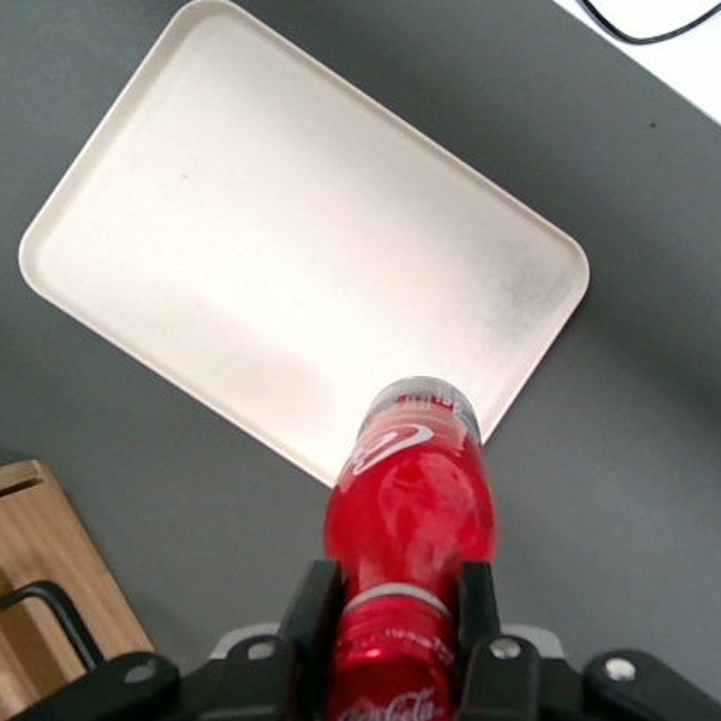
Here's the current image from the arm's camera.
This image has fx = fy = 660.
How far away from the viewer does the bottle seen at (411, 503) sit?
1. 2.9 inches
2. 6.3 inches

2. 6.3 inches

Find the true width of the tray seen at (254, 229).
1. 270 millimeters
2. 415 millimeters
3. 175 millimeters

1. 270 millimeters

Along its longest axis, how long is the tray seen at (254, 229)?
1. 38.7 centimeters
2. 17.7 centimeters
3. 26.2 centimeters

1. 38.7 centimeters

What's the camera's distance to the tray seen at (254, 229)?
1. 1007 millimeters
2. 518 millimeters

2. 518 millimeters

